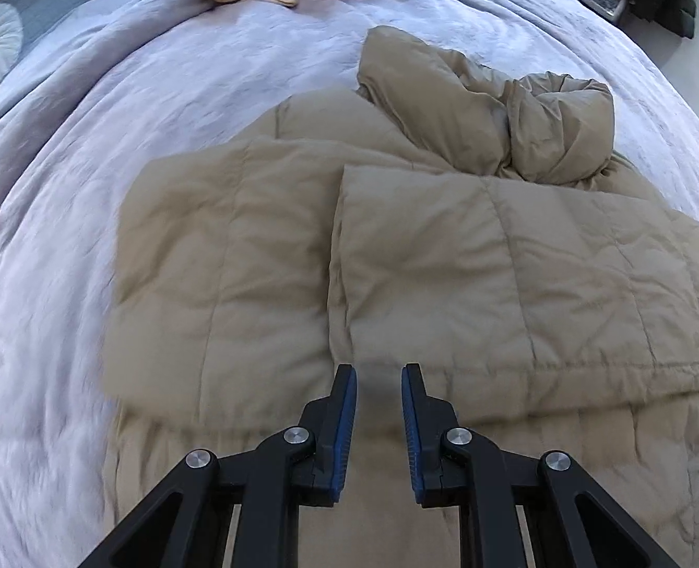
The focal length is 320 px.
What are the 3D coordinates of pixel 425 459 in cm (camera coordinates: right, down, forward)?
(1.7, 4.0, 6.4)

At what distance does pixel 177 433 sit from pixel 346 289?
12.2 centimetres

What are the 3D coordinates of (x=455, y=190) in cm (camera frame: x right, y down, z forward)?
(5.9, -5.3, 16.9)

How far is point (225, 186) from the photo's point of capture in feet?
0.566

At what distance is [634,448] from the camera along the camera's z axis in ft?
0.418

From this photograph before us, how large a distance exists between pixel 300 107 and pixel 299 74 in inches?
4.60

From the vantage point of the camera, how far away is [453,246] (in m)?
0.159

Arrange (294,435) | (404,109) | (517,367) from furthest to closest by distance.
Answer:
(404,109) → (517,367) → (294,435)

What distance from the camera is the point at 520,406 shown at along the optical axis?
0.139 meters

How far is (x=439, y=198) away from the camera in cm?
16.7

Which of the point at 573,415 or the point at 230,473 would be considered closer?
the point at 230,473

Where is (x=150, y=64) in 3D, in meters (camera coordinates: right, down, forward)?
(-0.271, -0.287, 0.293)

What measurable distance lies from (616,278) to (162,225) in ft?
0.943

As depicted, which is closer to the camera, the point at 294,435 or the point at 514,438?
the point at 294,435

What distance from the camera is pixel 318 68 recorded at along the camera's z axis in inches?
10.90

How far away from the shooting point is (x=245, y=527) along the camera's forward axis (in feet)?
0.140

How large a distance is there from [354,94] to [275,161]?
3.28 inches

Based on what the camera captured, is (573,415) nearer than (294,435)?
No

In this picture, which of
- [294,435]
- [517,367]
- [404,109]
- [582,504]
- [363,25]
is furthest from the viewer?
[363,25]

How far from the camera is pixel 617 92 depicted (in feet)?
1.046

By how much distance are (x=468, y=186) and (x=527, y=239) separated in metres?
0.046

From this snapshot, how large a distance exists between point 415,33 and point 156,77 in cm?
32.3

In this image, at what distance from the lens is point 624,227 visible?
0.175 metres
